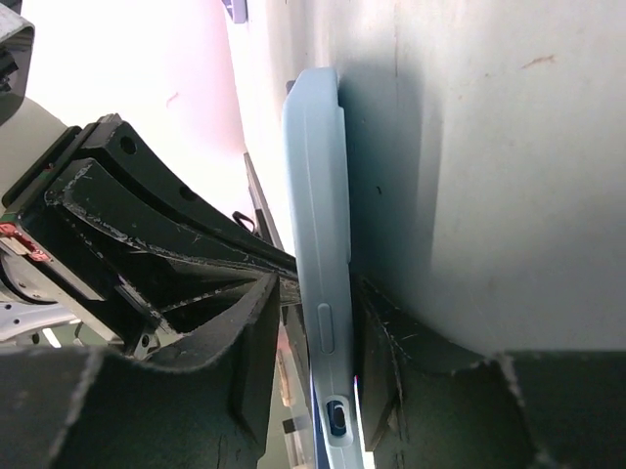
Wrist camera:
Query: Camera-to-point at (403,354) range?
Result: 7.4cm
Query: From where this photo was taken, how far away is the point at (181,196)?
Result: 17.8cm
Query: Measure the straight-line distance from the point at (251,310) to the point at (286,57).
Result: 17.3cm
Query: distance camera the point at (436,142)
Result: 8.2cm
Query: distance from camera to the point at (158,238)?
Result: 15.9cm
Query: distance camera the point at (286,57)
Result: 22.3cm
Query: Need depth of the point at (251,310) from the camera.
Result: 10.4cm
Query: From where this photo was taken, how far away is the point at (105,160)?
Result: 15.5cm
